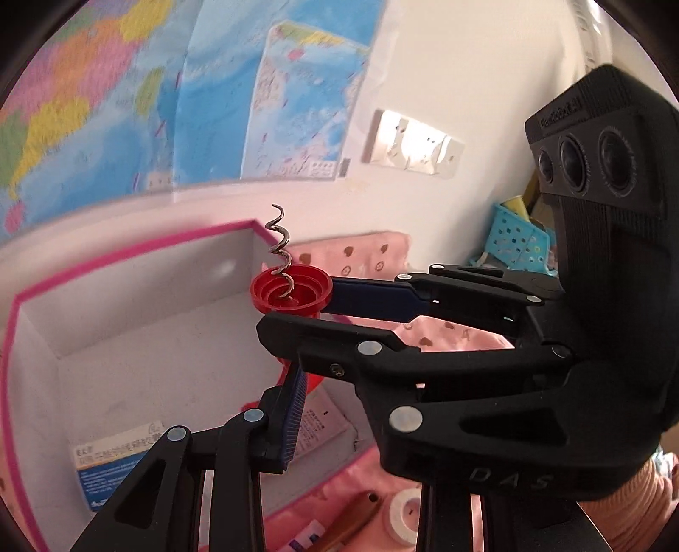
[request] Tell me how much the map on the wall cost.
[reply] I can't tell the map's price from the photo.
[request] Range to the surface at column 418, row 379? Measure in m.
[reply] 0.064
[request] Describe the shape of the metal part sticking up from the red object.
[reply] A spiral, like a corkscrew
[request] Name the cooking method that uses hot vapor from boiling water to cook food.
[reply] Steaming
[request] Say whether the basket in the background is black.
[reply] No, it's light blue
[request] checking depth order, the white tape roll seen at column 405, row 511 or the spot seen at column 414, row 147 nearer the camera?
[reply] white tape roll
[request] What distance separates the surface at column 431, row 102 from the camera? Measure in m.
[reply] 0.313
